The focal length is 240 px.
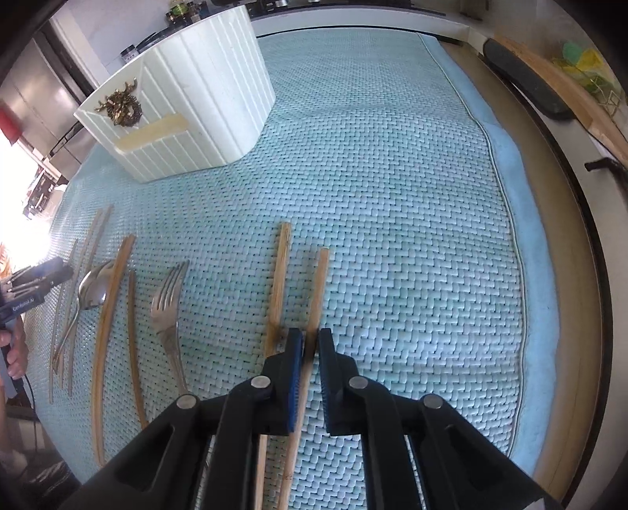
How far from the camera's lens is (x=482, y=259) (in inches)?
4.87

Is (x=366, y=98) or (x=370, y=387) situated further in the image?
(x=366, y=98)

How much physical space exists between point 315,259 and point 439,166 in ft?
0.40

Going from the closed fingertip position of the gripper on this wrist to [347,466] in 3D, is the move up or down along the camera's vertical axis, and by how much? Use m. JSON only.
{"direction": "down", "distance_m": 0.069}

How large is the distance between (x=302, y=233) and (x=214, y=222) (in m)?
0.07

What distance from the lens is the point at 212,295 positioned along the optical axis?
0.15m

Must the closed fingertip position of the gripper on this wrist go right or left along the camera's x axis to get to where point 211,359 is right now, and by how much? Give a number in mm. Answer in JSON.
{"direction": "left", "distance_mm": 61}

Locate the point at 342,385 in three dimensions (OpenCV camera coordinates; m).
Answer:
(0.012, 0.040, 0.079)

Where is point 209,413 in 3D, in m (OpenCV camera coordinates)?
(-0.033, 0.046, 0.064)

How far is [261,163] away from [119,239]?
0.537ft

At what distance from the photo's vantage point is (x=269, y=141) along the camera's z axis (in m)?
0.19

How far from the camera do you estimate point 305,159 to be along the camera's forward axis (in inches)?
6.81

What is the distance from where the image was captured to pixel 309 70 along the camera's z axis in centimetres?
23.5

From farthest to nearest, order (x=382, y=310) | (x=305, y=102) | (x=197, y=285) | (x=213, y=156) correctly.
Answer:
(x=305, y=102), (x=213, y=156), (x=197, y=285), (x=382, y=310)

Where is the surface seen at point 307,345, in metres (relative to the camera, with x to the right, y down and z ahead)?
(-0.001, 0.040, 0.125)

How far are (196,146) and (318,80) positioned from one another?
0.17m

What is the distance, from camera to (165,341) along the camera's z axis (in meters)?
0.14

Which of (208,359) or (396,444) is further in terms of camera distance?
(208,359)

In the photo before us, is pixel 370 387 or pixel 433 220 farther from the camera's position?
pixel 433 220

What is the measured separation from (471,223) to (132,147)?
285mm

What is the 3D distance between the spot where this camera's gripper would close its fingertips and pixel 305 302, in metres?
0.02

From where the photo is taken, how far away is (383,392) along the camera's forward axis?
71 mm

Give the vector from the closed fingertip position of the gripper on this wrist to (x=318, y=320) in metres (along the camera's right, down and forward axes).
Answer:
(0.004, -0.010, -0.001)

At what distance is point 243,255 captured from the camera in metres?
0.15

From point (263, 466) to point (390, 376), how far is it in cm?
8.9

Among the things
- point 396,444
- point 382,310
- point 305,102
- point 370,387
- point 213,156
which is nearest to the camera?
point 396,444

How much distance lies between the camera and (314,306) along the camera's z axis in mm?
131
